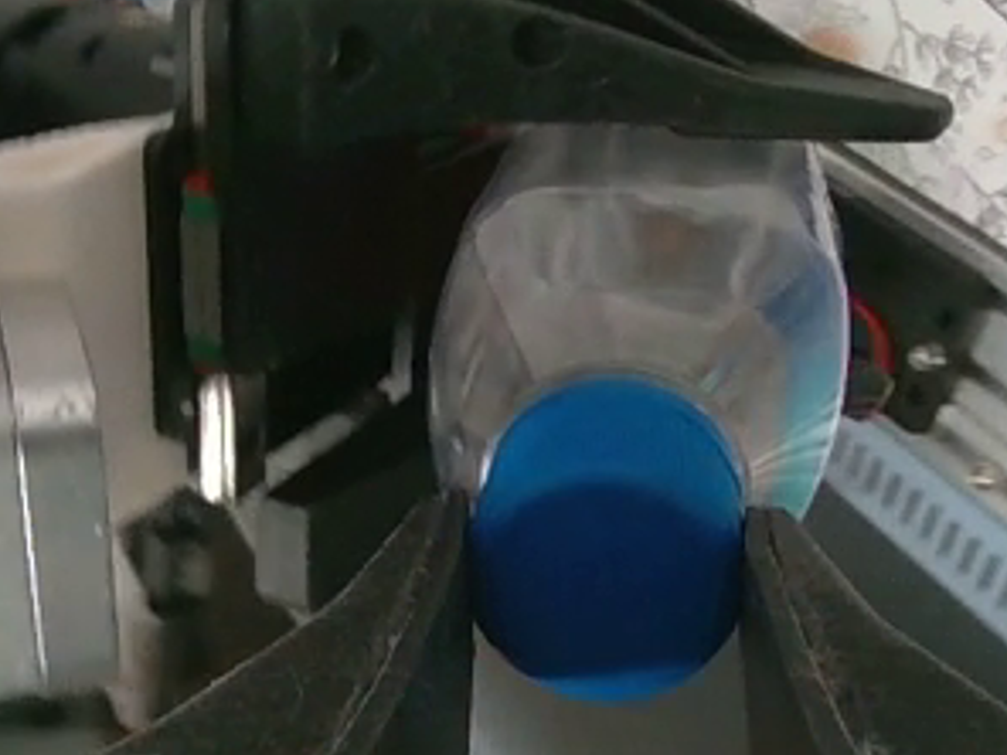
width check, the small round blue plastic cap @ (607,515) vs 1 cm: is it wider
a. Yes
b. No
a
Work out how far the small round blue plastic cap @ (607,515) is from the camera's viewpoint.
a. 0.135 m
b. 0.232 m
a
